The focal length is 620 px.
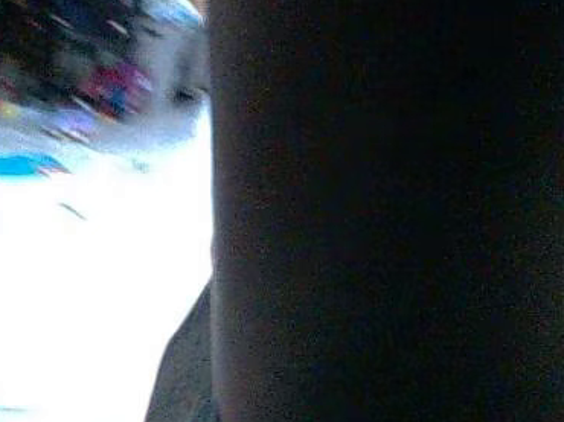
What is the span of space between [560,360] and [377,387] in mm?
20

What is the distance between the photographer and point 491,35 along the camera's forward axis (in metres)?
0.053

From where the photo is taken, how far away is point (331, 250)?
0.205 feet

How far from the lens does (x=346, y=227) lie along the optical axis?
0.202ft

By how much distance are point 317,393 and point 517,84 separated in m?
0.038

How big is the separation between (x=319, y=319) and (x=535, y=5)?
0.036 m

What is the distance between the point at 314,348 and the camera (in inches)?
2.64

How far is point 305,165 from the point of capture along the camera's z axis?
0.060m

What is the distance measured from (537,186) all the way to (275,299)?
2.9 cm

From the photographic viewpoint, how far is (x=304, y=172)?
0.060 meters

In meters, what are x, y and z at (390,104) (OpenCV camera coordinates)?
(0.010, -0.010, 0.056)

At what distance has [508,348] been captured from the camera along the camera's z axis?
65 mm

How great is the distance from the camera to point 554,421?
7.0 cm

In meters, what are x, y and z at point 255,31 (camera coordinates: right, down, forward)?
(-0.003, -0.017, 0.058)

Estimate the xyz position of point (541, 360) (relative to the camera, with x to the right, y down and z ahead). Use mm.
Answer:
(27, 16, 66)

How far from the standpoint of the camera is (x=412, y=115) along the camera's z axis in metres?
0.056
